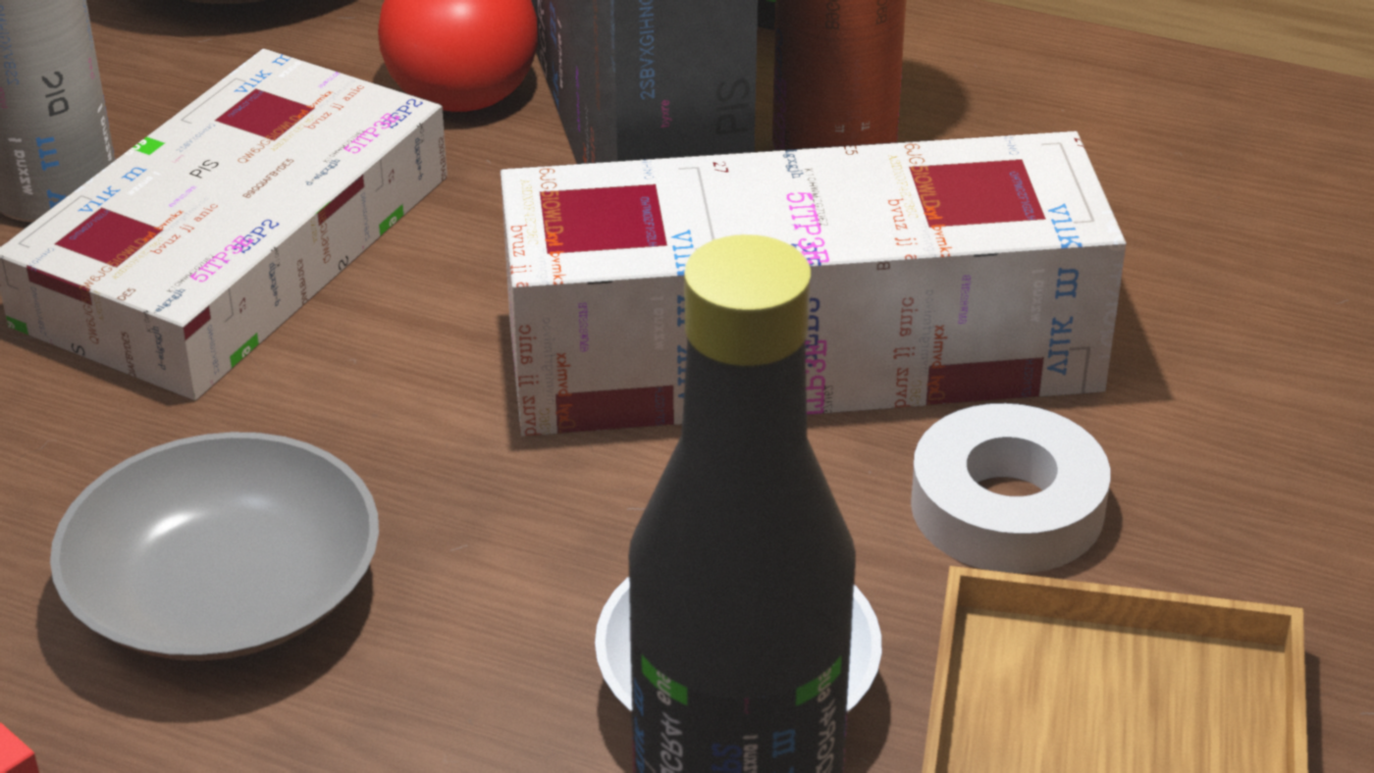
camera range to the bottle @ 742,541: 603 mm
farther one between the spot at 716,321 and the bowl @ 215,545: The bowl @ 215,545
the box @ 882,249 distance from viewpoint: 854 mm
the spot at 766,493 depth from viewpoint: 599 mm
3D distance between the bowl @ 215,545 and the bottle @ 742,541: 290 mm
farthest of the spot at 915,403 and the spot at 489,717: The spot at 915,403
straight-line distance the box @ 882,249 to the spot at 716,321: 294 mm
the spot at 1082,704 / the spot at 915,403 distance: 158 mm
